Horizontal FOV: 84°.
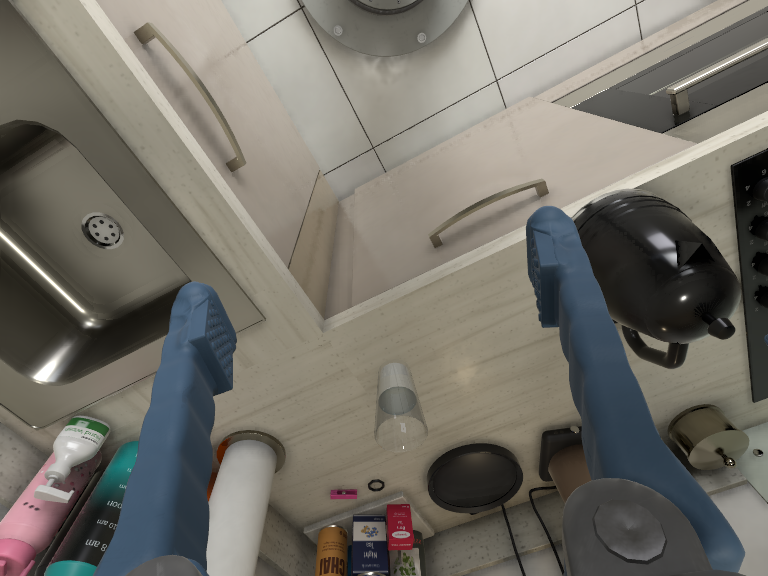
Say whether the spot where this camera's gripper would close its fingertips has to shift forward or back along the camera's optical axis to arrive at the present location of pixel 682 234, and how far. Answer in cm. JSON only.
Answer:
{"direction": "forward", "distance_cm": 32.4}

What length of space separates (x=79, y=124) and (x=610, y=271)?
685 mm

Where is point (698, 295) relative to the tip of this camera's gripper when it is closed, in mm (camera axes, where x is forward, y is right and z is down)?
(287, 348, 12)

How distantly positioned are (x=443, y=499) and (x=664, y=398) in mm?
487

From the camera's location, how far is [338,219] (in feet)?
4.017

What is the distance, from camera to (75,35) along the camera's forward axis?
0.482 metres

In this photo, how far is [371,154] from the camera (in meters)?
1.450

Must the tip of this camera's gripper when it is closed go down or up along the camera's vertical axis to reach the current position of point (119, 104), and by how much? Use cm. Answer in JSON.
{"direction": "up", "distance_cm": 22.0}

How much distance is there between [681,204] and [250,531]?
82.2 centimetres

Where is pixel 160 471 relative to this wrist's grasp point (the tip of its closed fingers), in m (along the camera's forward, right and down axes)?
(-0.082, -0.046, 0.045)

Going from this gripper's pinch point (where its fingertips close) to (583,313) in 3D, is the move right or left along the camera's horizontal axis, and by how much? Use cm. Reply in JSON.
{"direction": "right", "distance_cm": 5.7}

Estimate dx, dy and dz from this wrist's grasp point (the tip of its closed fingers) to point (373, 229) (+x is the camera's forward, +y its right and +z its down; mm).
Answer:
(813, -20, -132)

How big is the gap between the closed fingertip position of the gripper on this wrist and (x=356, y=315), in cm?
52.2

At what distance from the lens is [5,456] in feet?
2.436

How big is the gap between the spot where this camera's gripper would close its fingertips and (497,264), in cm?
51.2

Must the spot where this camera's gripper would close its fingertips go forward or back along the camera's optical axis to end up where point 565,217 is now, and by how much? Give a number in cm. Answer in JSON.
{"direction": "back", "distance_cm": 2.3}

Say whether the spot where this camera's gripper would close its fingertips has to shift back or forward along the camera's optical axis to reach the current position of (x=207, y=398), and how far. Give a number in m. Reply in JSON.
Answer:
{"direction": "back", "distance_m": 0.042}

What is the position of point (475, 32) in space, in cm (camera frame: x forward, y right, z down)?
(128.9, 27.8, -77.6)

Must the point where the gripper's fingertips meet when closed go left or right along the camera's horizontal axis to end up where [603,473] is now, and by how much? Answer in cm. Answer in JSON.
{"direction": "right", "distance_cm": 4.4}

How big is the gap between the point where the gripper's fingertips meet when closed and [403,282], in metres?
0.546
